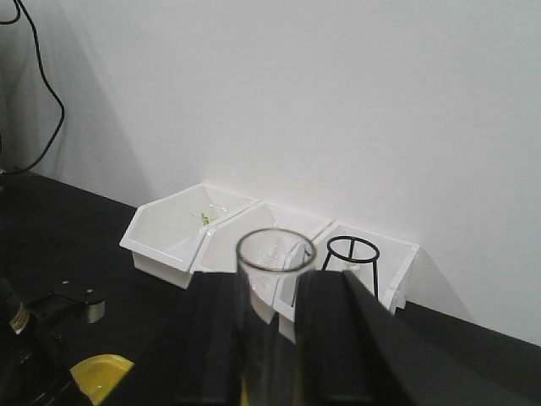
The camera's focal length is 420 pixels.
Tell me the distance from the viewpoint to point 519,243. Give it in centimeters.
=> 64.7 cm
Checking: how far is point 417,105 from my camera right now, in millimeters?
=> 671 mm
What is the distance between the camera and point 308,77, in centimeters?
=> 74.7 cm
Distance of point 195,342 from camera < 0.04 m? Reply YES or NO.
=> NO
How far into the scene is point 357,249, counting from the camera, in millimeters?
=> 688 mm
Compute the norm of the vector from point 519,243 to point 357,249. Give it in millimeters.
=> 243 mm
